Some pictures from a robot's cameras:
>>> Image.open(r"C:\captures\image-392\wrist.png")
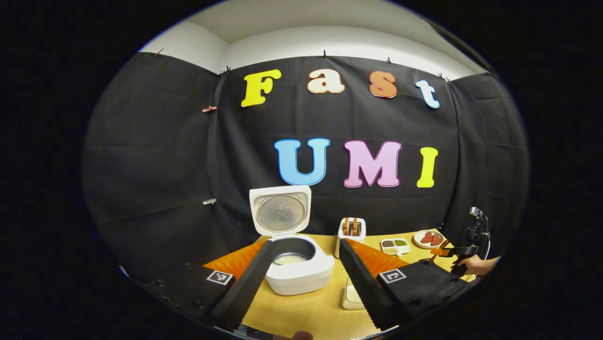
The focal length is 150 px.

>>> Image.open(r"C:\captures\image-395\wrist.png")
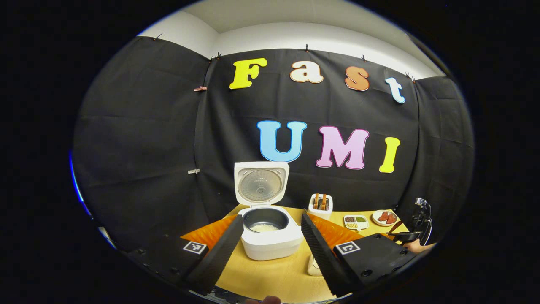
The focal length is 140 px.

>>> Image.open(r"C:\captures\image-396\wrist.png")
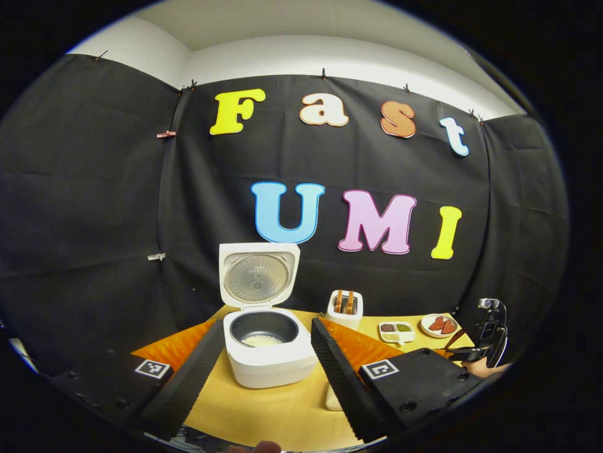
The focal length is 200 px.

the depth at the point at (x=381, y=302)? 35 inches
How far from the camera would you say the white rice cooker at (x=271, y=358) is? 14 inches
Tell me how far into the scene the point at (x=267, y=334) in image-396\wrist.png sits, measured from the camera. 23 inches
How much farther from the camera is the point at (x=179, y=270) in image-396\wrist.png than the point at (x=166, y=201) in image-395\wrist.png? 9 inches
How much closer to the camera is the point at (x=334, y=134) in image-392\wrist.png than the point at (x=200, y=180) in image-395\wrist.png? 6 inches
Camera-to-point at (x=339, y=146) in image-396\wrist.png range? 34 inches
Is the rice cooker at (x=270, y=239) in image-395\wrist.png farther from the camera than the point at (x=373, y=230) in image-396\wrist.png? no
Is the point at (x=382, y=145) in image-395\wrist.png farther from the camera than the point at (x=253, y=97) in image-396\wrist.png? no
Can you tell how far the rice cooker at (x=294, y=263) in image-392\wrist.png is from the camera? 16 inches
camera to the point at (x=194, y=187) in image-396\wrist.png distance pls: 34 inches
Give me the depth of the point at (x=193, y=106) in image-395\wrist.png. 35 inches
